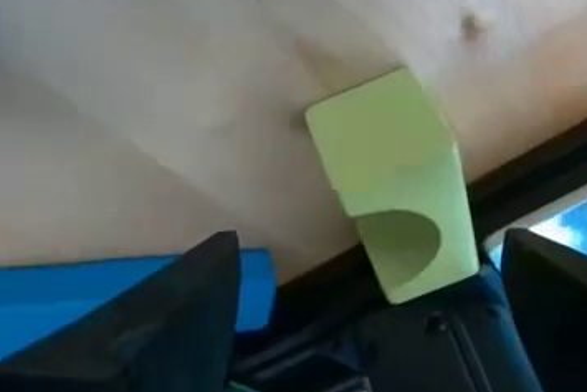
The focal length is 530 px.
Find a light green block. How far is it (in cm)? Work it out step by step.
Position in the image: (397, 186)
Edges: (344, 210), (460, 162)
Size in pixels = sqrt((460 - 344)^2 + (210 - 162)^2) = 126 px
True size ≈ 2.7 cm
Depth = focal length * true size / size in pixels = 530 * 2.7 / 126 = 11.4 cm
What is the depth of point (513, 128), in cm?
15.2
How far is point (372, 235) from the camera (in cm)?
15.2
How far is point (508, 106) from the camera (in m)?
0.145
